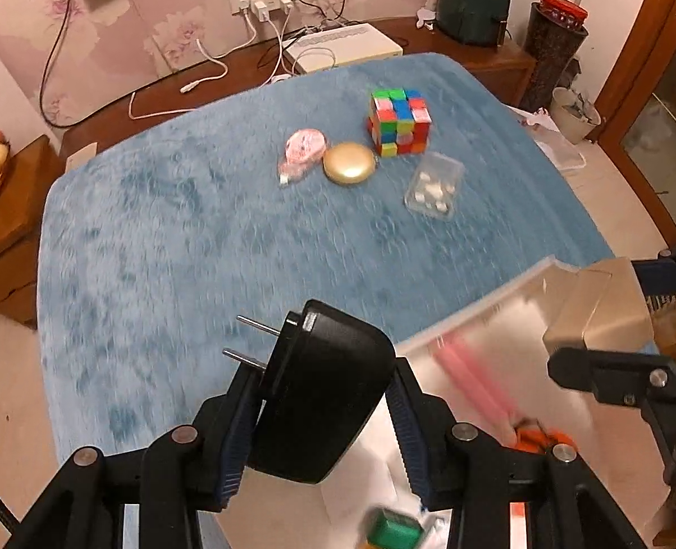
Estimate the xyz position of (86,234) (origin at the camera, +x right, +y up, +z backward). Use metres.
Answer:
(-0.300, 0.049, -0.332)

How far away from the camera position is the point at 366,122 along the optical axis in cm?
38.5

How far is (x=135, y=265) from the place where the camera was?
12.44 inches

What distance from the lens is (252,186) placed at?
34.9cm

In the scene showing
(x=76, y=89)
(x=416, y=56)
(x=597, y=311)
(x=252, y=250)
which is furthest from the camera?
(x=76, y=89)

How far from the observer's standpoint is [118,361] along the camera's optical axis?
276 millimetres

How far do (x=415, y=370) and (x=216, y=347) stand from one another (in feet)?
0.560

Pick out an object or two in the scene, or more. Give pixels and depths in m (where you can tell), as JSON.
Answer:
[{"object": "pink stick", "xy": [475, 386], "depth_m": 0.248}, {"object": "white box", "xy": [343, 53], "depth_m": 0.859}, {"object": "colour cube", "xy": [398, 122], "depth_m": 0.318}, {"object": "pink tape dispenser", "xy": [300, 151], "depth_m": 0.347}, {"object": "white bin", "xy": [478, 330], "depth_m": 0.283}, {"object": "clear plastic box", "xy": [435, 186]}]

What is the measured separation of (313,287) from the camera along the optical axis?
0.305m

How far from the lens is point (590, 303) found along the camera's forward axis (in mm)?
114

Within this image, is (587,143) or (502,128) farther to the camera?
(587,143)

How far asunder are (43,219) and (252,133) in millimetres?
322

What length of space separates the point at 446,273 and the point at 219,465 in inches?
10.87

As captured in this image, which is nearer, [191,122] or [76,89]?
[191,122]

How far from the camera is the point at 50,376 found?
0.265 metres

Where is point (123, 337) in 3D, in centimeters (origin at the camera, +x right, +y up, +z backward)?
(-20.8, -6.1, -28.6)

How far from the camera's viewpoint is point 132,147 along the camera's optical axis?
1.262ft

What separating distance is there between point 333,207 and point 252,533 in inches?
11.50
